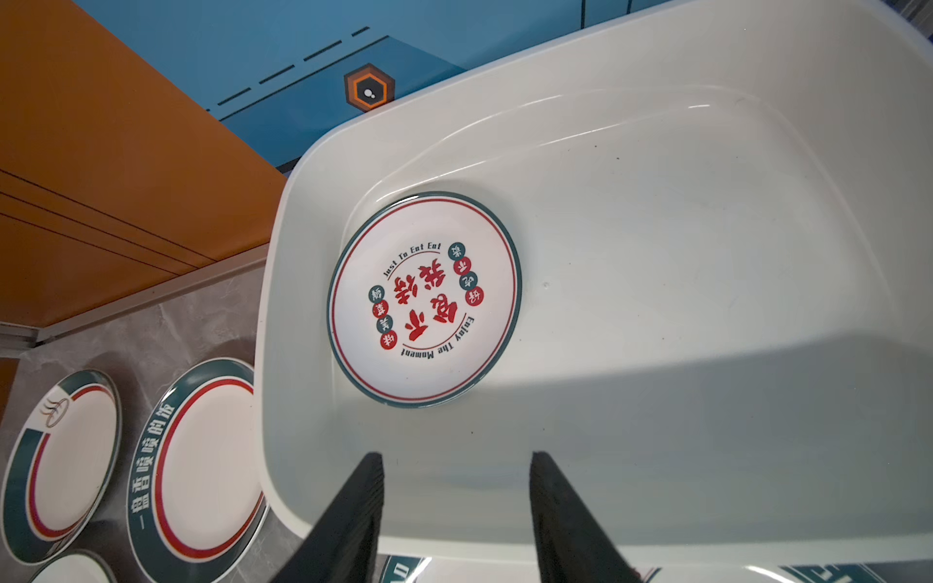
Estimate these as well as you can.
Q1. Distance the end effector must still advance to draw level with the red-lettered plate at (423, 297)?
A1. 21.8 cm.

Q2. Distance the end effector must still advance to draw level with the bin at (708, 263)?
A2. 17.6 cm.

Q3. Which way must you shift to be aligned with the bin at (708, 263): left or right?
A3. Right.

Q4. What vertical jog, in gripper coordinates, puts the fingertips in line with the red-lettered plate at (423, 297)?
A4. 6.8 cm down.

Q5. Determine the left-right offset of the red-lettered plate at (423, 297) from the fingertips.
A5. 2.8 cm left.

